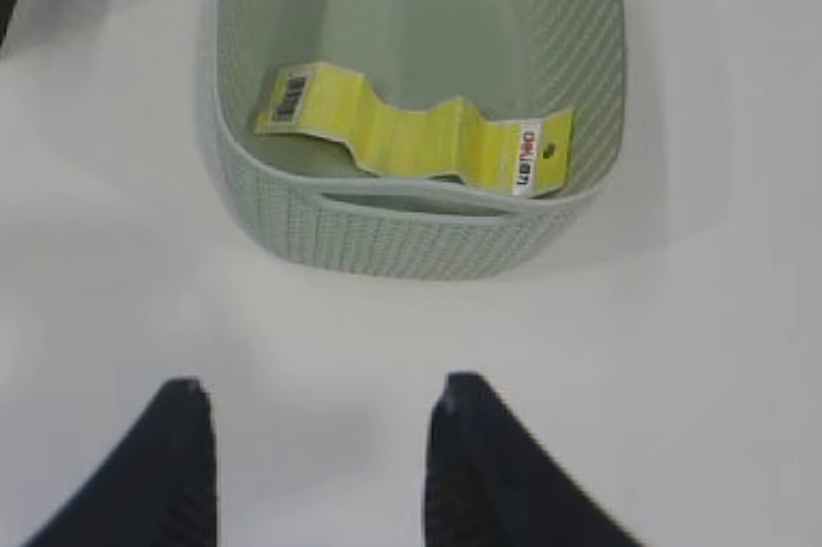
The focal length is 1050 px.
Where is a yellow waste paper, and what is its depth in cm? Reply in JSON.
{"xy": [318, 99], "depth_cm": 45.5}
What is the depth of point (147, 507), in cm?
8.8
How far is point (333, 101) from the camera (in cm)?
45.5
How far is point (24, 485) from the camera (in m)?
0.382
